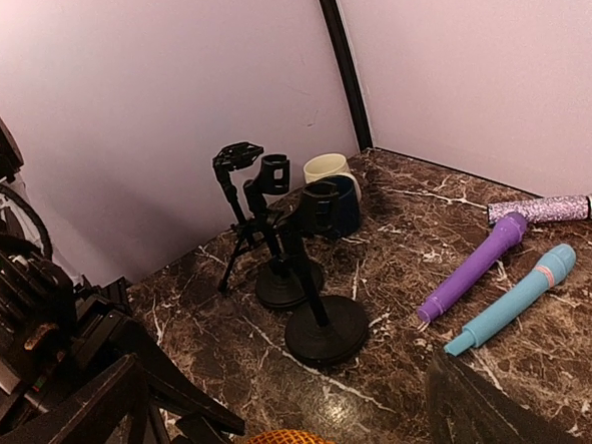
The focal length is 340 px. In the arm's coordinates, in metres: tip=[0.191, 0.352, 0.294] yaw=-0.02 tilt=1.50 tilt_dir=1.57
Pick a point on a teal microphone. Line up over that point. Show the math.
Teal microphone: pixel (557, 263)
Where the gripper would land: below the picture
Error right in the picture: about 0.299 m
Error up in the picture: about 0.209 m
Picture right, in the arm's axes = (cos(yaw), sin(yaw)) = (cos(-0.02), sin(-0.02)) = (1.000, -0.020)
Picture up, in the arm's axes = (-sin(yaw), cos(yaw)) = (0.020, 1.000)
Move = error right * picture right + error up * picture up = 0.299 * (1.000, -0.020) + 0.209 * (0.020, 1.000) = (0.303, 0.203) m
New position = tip + move = (0.191, 0.352) + (0.303, 0.203) = (0.494, 0.555) m
Length of the move = sqrt(0.303^2 + 0.203^2) = 0.365 m
Lined up before moving (within 0.02 m)? 0.365 >= 0.02, so no
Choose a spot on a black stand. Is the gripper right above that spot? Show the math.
Black stand: pixel (328, 331)
Where the gripper would land: below the picture
Error right in the picture: about -0.020 m
Error up in the picture: about 0.232 m
Picture right, in the arm's axes = (cos(yaw), sin(yaw)) = (cos(-0.02), sin(-0.02)) = (1.000, -0.020)
Picture up, in the arm's axes = (-sin(yaw), cos(yaw)) = (0.020, 1.000)
Move = error right * picture right + error up * picture up = -0.020 * (1.000, -0.020) + 0.232 * (0.020, 1.000) = (-0.015, 0.232) m
New position = tip + move = (0.191, 0.352) + (-0.015, 0.232) = (0.176, 0.584) m
Length of the move = sqrt((-0.015)^2 + 0.232^2) = 0.232 m
Lined up (within 0.02 m)? 0.232 >= 0.02, so no
